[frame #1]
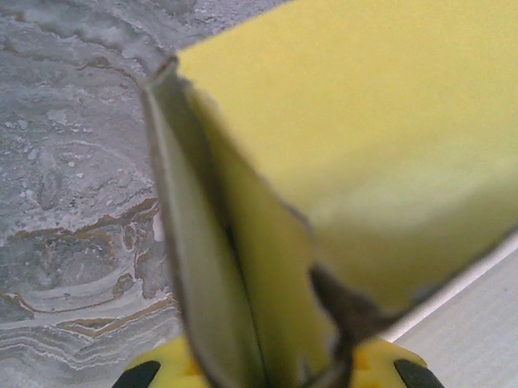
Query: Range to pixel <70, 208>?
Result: Maybe 6.1 inches.
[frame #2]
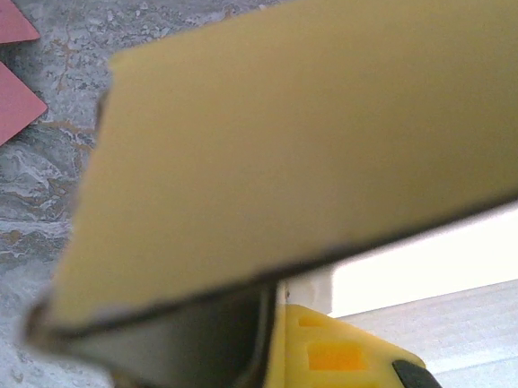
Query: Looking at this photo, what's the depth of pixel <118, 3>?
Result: The depth is 5.4 inches.
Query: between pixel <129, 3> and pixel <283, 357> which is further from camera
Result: It's pixel <129, 3>.
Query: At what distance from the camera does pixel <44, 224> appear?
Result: Estimated at 5.9 inches.
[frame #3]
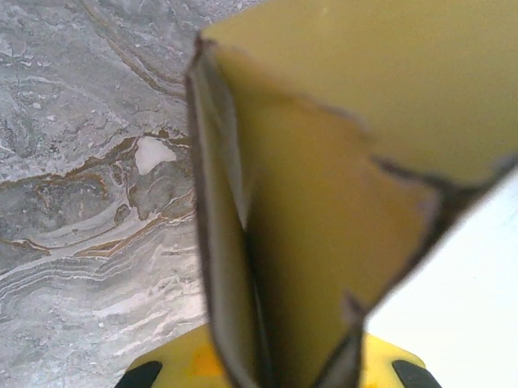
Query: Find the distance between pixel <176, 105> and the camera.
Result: 7.5 inches from the camera.
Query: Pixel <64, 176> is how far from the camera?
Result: Depth: 6.3 inches.
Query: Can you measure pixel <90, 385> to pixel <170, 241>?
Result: My estimate is 3.2 inches.
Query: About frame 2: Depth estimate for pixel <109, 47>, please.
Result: Depth: 5.4 inches.
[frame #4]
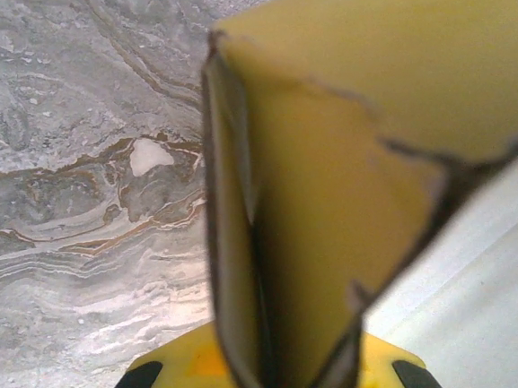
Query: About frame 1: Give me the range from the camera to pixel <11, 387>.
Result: Approximately 5.2 inches.
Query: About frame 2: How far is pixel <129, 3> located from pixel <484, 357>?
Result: Estimated: 7.9 inches.
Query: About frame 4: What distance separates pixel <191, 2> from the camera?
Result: I'd say 7.1 inches.
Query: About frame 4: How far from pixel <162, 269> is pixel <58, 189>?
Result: About 2.6 inches apart.
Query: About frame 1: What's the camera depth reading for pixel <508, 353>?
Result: 5.6 inches from the camera.
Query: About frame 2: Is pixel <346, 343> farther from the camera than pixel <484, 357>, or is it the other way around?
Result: Pixel <484, 357>, I'd say.
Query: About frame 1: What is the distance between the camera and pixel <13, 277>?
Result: It's about 5.7 inches away.
